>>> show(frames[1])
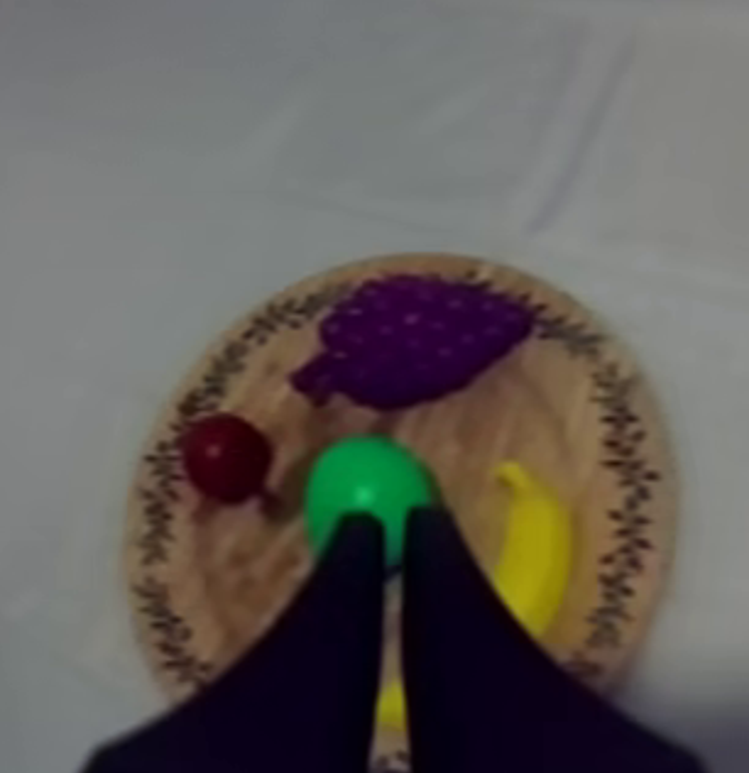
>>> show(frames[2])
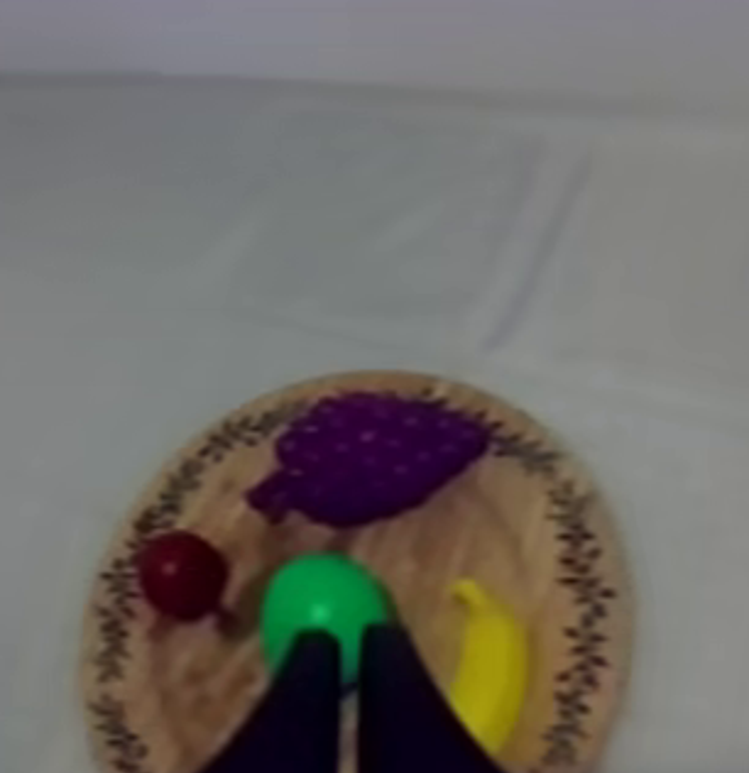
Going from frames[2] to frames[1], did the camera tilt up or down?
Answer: Down.
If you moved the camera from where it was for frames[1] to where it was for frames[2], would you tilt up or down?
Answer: Up.
